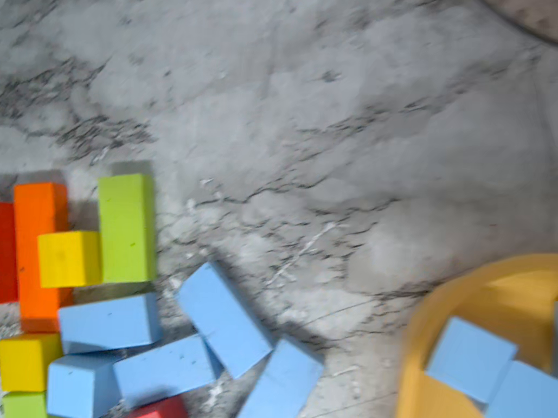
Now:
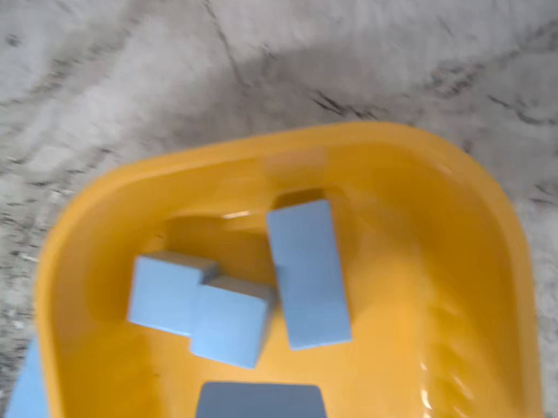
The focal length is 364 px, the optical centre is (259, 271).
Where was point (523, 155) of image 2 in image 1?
out of view
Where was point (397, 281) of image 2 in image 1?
out of view
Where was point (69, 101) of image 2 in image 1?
[371, 145]
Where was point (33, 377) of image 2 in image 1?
[278, 390]
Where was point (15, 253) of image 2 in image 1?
[275, 267]
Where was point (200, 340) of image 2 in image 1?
[499, 409]
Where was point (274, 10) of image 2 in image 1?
out of view
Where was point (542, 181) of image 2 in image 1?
out of view
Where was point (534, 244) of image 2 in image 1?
out of view
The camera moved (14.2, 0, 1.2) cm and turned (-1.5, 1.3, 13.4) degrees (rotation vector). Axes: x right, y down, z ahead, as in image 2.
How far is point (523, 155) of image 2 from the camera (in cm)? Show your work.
Same point in image 1: out of view, so can't triangulate
Estimated depth ~ 16.1 cm
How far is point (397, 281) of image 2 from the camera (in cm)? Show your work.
Same point in image 1: out of view, so can't triangulate
Estimated depth ~ 17.2 cm
